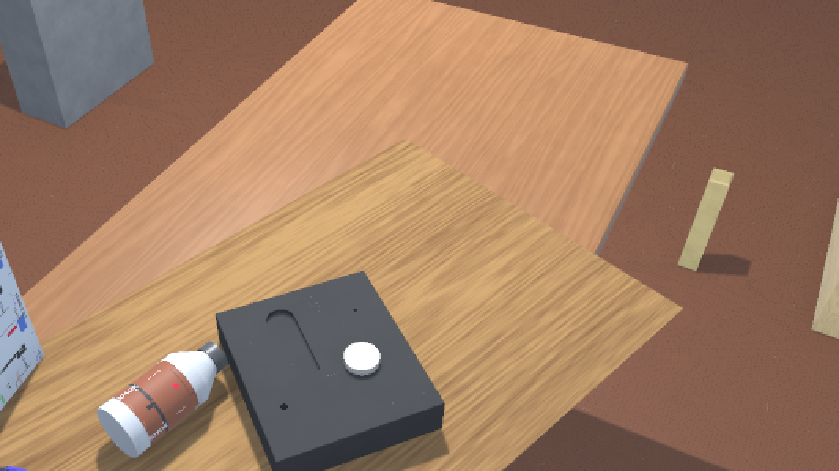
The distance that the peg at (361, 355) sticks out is 8 millimetres.
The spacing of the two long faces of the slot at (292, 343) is 28 millimetres.
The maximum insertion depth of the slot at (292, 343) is 5 millimetres.
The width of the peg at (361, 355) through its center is 34 millimetres.
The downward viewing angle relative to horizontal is 42°.
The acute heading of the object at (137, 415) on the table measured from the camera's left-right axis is 53°.
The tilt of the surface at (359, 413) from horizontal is 0°.
